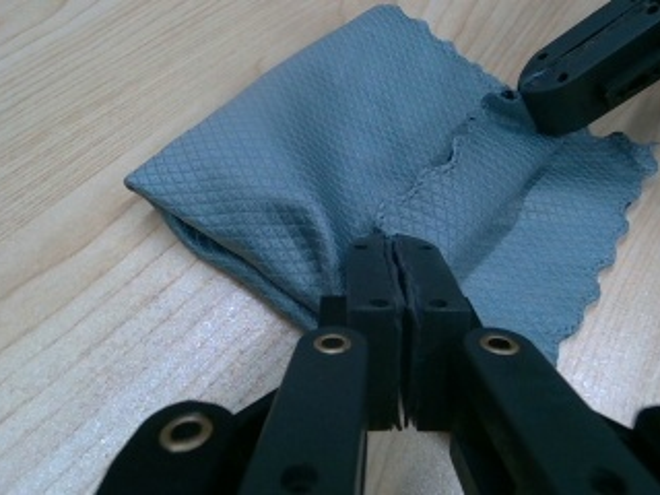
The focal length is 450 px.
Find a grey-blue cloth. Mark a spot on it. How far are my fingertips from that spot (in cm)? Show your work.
Where the fingertips would meet: at (382, 277), depth ≈ 11.4 cm
Grey-blue cloth: at (376, 139), depth ≈ 13.5 cm
Ahead = object depth - fingertip depth = 13.5 - 11.4 = 2.1 cm
Right of the fingertips ≈ 0.0 cm
Down from the fingertips ≈ -4.0 cm
Distance = √(ahead² + right² + down²) = √(2.1² + 0.0² + (-4.0)²) = 4.5 cm
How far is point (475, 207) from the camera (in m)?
0.118
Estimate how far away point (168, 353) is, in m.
0.114
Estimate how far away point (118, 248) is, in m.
0.129
